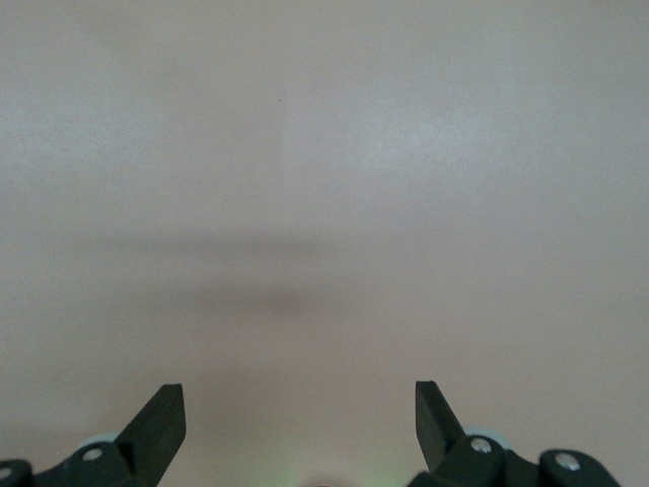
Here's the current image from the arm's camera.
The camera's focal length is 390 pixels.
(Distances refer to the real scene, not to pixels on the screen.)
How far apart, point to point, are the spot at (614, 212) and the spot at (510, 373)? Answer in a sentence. distance from the spot at (614, 212) to the spot at (510, 373) is roughly 29.7 centimeters
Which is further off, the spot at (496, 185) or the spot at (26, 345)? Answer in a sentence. Between the spot at (496, 185) and the spot at (26, 345), the one lying at greater depth is the spot at (26, 345).
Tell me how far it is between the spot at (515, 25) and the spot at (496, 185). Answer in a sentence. The actual distance between the spot at (515, 25) and the spot at (496, 185) is close to 22.9 centimeters.
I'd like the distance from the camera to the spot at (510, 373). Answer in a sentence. The spot at (510, 373) sits 63.9 centimeters from the camera.
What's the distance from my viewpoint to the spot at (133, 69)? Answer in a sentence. The spot at (133, 69) is at a depth of 61.2 centimeters.
